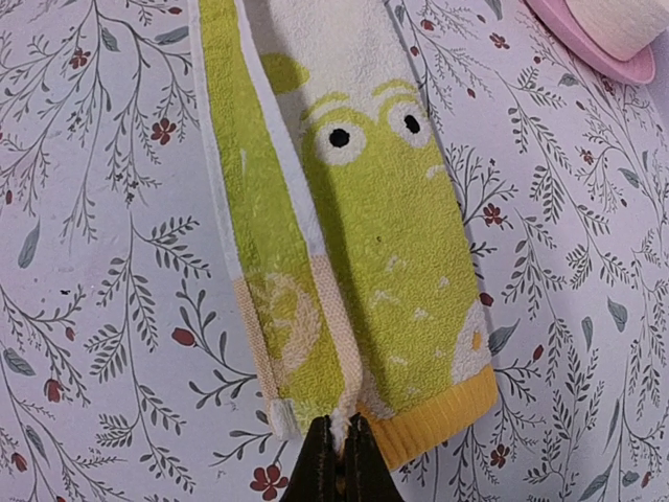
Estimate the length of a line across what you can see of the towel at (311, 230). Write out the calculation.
Real size: about 11.2 cm
Opposite edges: (224, 250), (455, 198)
Apparent size = sqrt((455 - 224)^2 + (250 - 198)^2) = 237 px
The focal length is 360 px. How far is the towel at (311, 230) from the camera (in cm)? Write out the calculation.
Distance = focal length * real size / apparent size = 360 * 11.2 / 237 = 17.0 cm
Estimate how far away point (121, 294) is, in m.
0.14
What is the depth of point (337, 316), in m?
0.14
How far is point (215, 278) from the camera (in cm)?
15.4
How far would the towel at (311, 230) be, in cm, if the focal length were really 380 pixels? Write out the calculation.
Distance = focal length * real size / apparent size = 380 * 11.2 / 237 = 18.0 cm
